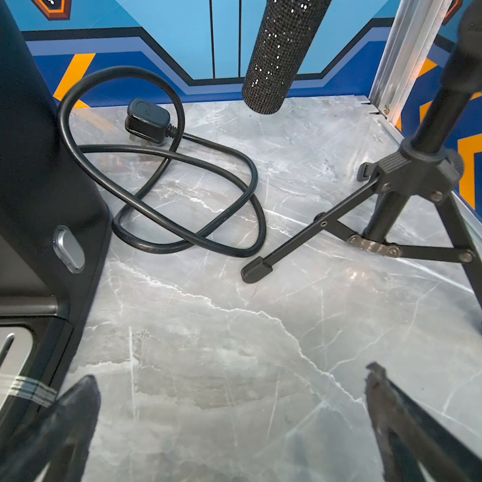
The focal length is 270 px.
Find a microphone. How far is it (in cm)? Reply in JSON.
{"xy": [291, 22], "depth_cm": 18.3}
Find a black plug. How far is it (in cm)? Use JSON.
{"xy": [146, 123], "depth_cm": 28.9}
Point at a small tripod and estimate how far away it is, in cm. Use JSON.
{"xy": [422, 171], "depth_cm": 15.0}
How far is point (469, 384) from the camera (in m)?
0.163
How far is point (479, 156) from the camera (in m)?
0.306
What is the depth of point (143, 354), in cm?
17.3
